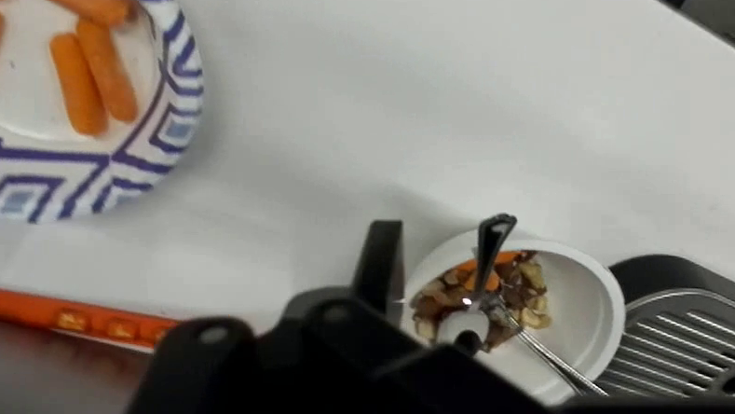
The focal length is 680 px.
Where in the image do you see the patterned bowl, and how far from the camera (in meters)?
[22, 195], 0.350 meters

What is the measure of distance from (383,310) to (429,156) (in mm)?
276

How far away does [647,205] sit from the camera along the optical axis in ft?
1.421

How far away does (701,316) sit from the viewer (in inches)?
17.58

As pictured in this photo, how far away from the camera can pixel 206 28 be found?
0.345m

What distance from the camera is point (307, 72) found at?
1.187ft

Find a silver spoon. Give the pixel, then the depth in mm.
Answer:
(483, 271), 384 mm

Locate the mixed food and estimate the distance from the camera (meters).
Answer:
[522, 285], 0.455 meters

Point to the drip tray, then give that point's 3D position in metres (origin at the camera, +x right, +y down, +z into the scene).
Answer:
[700,345], at (0.235, 0.099, 0.463)

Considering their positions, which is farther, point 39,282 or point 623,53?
point 39,282

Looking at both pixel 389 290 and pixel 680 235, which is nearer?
pixel 389 290

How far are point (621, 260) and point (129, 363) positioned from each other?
328mm

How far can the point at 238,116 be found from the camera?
1.227ft

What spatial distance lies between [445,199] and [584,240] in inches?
4.13

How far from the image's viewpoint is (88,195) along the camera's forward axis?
13.87 inches

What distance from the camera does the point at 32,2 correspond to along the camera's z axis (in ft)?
1.070

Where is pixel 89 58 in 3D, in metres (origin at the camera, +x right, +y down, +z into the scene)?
(-0.128, -0.070, 0.338)

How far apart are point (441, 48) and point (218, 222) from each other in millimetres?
165

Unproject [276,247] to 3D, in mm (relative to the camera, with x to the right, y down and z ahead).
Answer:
(-54, 24, 428)

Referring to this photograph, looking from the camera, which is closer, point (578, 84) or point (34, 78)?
point (34, 78)

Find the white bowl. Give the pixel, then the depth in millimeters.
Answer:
(583, 293), 434 millimeters

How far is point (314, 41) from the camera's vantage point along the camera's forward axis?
1.153 feet
